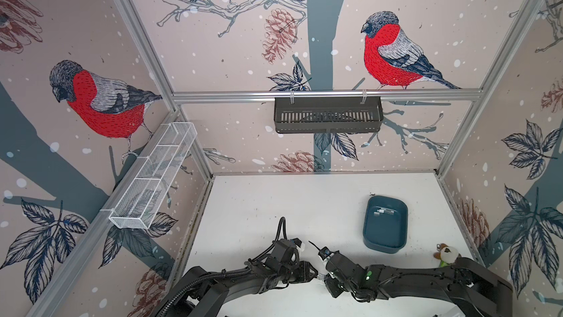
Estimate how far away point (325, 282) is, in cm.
75.3
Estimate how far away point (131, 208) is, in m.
0.708
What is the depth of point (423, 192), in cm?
115.5
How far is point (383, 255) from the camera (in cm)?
95.0
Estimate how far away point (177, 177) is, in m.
0.809
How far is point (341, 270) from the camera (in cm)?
65.1
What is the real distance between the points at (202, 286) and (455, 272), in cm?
51.3
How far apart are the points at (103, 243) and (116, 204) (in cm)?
11.4
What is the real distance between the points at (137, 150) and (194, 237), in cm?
39.8
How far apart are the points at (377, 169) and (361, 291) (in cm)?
78.1
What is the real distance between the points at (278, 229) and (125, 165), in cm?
51.2
